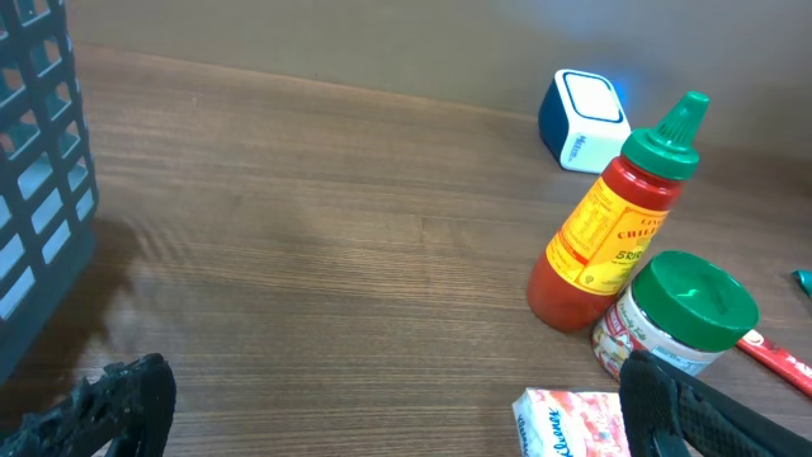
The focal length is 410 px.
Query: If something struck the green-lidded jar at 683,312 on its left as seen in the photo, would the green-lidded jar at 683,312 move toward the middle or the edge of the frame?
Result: the edge
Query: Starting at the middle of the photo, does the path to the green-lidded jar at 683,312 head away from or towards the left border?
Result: away from
